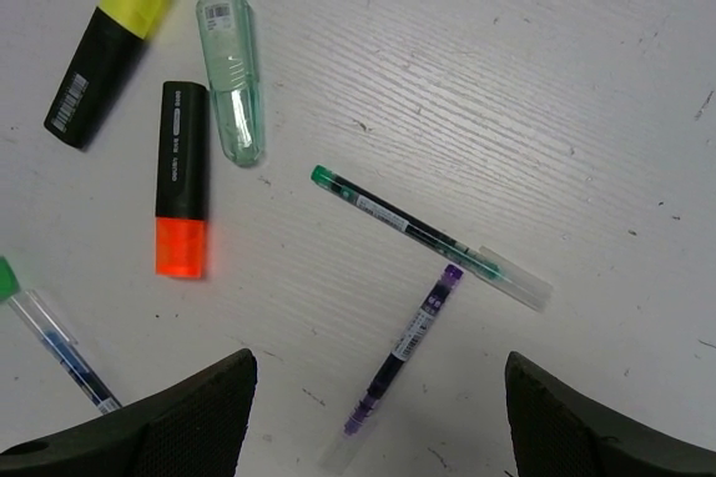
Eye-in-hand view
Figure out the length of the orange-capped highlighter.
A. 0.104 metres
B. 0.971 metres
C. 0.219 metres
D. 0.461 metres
A. 0.104 metres
